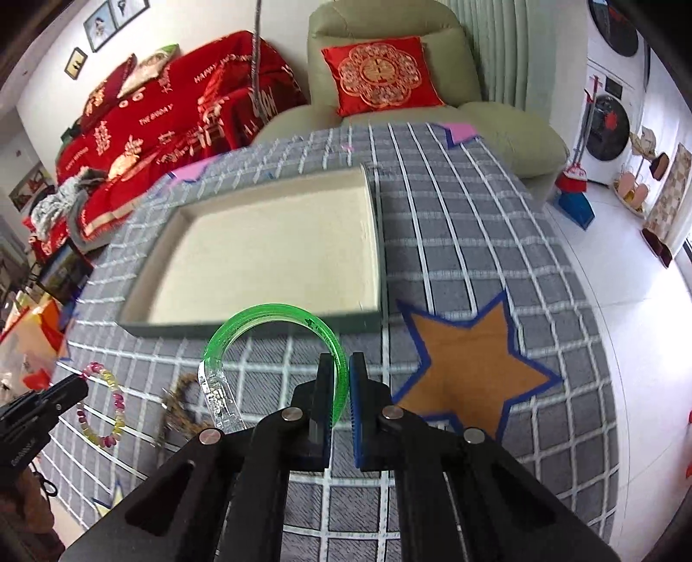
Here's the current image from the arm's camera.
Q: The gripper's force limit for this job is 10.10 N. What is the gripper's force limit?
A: 10.10 N
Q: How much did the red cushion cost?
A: Can't tell from the photo
Q: Nearer to camera: the spot at pixel <128, 239>, or the spot at pixel <166, 132>?
A: The spot at pixel <128, 239>
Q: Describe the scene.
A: A gripper holds a clear and green ring above a table with a grey checked cloth. On the table are a shallow tray, a brown star with a blue border and a beaded bracelet. Behind it are a green armchair with a red cushion and a sofa covered in red fabric.
Q: Tell me which of the tray near <260, 241> and the spot at pixel <396, 433> is more distant from the lens.
A: The tray near <260, 241>
Q: dist the spot at pixel <166, 132> to the tray near <260, 241>, in inches?
A: Approximately 64.7 inches
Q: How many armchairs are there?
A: One armchair
Q: distance from the spot at pixel <128, 239> to the spot at pixel <271, 212>, in inches?
A: Approximately 13.1 inches
